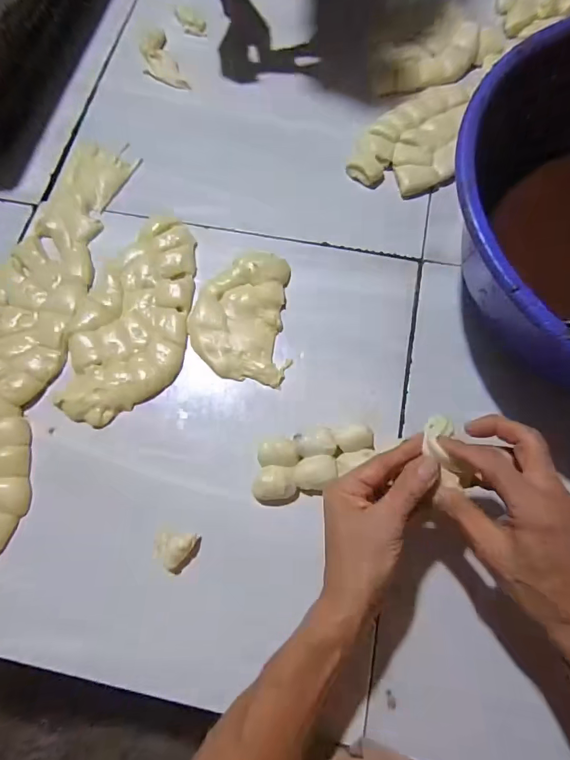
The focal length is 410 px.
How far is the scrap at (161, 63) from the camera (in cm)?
59.6
